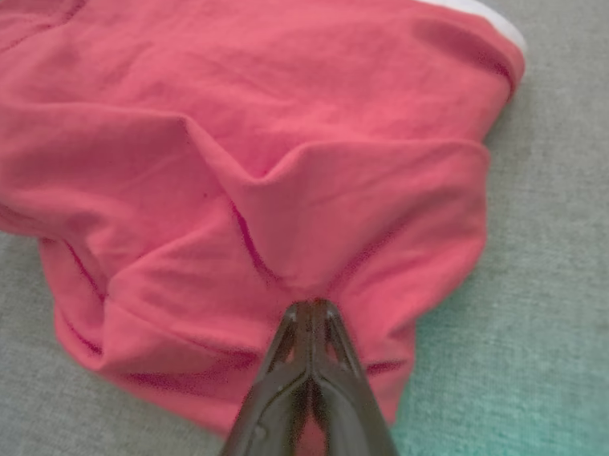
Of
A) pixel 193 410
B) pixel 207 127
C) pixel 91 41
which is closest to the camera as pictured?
pixel 193 410

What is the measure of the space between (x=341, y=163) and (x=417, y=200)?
2.0 cm

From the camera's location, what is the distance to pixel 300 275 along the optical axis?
0.321ft

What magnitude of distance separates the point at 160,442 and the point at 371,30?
0.417 ft

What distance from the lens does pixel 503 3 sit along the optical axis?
8.60 inches

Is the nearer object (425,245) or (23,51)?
(425,245)

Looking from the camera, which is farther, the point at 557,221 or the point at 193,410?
the point at 557,221

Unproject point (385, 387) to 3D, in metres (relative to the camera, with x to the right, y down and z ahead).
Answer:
(0.018, 0.035, 0.084)

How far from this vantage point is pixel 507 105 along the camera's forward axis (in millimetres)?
151

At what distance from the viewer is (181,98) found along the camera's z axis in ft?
0.378

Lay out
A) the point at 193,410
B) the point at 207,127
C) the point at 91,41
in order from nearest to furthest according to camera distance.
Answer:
1. the point at 193,410
2. the point at 207,127
3. the point at 91,41

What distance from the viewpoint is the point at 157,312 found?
8.7 centimetres

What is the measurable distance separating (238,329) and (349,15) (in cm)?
10.0

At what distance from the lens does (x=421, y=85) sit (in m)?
0.116

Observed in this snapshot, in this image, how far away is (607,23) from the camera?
0.188 m

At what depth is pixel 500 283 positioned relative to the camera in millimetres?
104

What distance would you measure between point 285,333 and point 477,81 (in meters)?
0.092

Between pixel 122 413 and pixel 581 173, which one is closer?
pixel 122 413

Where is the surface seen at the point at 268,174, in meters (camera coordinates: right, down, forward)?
(-0.008, -0.012, 0.095)

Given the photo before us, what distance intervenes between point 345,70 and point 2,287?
5.27 inches

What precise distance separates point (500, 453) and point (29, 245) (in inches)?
6.39

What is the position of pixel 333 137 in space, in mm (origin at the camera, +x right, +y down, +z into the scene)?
(7, -23, 105)

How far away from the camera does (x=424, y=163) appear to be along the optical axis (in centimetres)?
10.1
